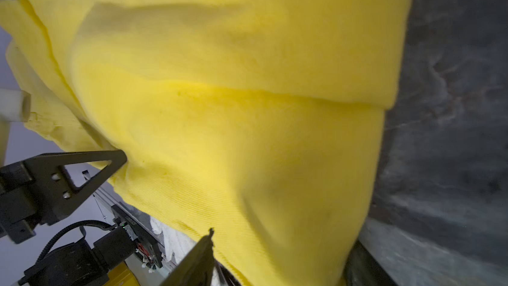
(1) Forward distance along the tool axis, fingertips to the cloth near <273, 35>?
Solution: Roughly 0.011 metres.
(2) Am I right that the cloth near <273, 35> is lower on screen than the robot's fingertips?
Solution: No.
